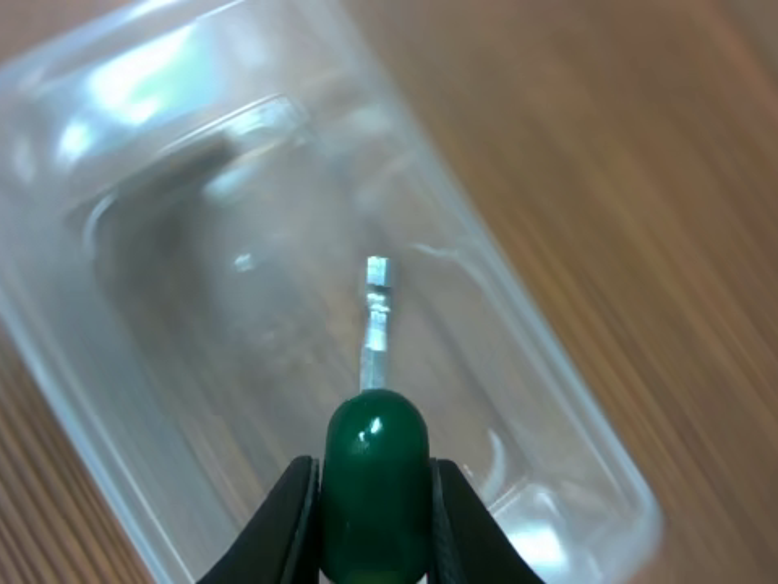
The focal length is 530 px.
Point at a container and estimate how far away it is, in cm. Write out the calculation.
Pixel: (177, 169)
Endpoints: (84, 459), (478, 221)
Span in pixels = sqrt((478 - 84)^2 + (459 - 221)^2) = 460 px
Real span: about 27.3 cm
Distance = focal length * real span / span in pixels = 530 * 27.3 / 460 = 31.5 cm
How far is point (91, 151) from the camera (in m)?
0.319
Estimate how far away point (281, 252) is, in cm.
32.3
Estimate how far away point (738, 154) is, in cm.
38.2
